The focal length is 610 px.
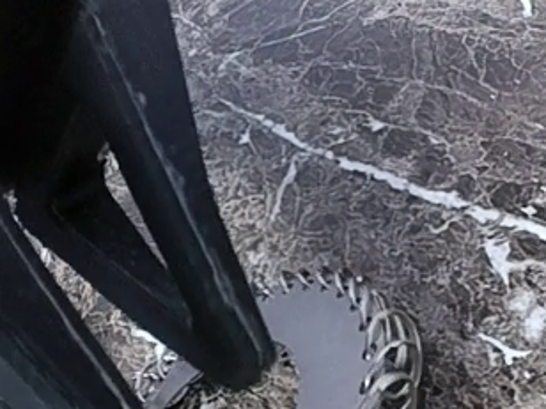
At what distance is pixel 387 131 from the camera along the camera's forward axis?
268mm

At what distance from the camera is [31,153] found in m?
0.129

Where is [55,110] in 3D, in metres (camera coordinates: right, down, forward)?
(-0.045, -0.020, 0.120)

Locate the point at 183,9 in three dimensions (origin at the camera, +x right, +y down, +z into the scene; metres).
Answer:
(-0.072, -0.155, 0.465)

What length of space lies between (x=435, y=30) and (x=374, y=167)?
99mm

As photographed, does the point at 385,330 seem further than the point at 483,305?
No

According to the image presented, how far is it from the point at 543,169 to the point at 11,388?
19.7 cm

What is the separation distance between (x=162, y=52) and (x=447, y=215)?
144 millimetres

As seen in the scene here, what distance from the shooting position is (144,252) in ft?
0.424

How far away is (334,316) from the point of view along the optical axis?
16.7cm

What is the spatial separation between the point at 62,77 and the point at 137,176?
2.7cm

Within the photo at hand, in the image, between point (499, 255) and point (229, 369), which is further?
point (499, 255)

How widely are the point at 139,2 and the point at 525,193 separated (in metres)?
0.160

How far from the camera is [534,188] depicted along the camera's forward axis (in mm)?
212

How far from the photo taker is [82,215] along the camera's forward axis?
135 millimetres

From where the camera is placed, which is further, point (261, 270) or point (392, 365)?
point (261, 270)

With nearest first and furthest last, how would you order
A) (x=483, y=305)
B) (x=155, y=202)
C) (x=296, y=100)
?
(x=155, y=202) < (x=483, y=305) < (x=296, y=100)

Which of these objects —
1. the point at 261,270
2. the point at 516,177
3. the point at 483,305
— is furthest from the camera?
the point at 261,270

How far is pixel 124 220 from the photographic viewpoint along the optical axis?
13.7 centimetres

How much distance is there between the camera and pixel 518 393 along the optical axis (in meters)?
0.166

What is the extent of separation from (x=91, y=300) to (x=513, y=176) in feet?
0.649

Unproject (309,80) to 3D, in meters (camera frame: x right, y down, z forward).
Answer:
(0.019, -0.066, 0.319)

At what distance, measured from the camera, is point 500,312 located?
186 millimetres
